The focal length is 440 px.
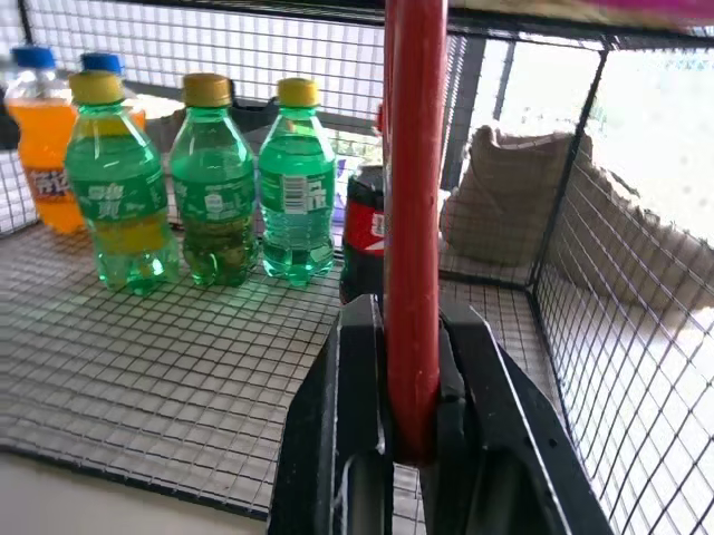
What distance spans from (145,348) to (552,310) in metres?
0.31

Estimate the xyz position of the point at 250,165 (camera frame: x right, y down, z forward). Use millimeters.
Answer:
(-77, -77, 331)

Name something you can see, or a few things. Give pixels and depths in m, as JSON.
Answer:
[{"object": "opener", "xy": [414, 167], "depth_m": 0.058}]

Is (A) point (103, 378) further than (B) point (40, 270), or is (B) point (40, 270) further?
(B) point (40, 270)

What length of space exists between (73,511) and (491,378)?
0.705 ft

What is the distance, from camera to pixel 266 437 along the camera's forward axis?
0.24 m

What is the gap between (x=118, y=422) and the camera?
9.29 inches

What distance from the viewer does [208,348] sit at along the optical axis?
11.66 inches

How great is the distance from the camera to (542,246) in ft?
1.26

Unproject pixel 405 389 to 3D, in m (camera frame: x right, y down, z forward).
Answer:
(0.007, 0.017, 0.061)

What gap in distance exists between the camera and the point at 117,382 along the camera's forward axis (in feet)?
0.85

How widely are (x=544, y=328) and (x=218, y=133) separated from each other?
0.944ft

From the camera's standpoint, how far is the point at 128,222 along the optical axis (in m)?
0.30

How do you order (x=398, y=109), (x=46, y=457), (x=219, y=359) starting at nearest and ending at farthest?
1. (x=398, y=109)
2. (x=46, y=457)
3. (x=219, y=359)

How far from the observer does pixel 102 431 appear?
230 mm

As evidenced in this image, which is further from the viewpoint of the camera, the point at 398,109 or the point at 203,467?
the point at 203,467

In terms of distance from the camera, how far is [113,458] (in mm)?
217

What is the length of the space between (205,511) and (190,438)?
4.3 centimetres
